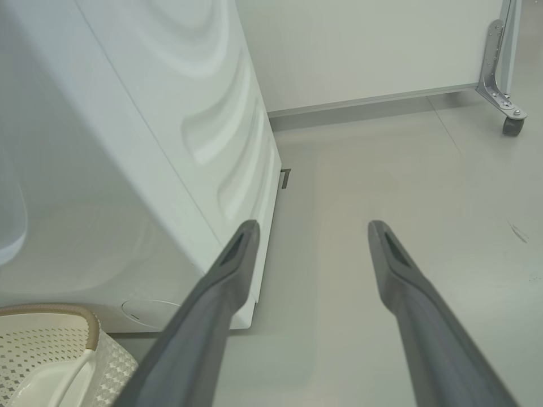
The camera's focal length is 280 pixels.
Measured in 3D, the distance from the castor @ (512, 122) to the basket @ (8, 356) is 46.3 in.
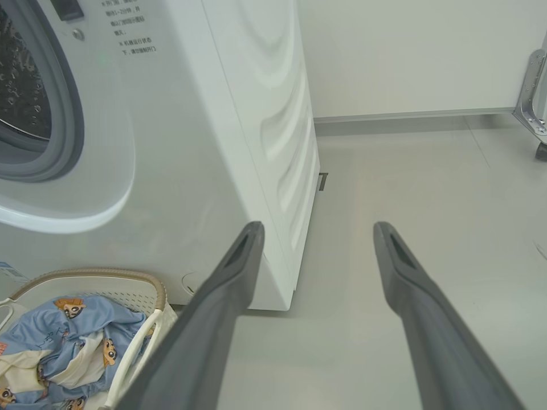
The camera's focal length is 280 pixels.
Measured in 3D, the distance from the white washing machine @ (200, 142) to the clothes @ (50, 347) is 16.3 in.
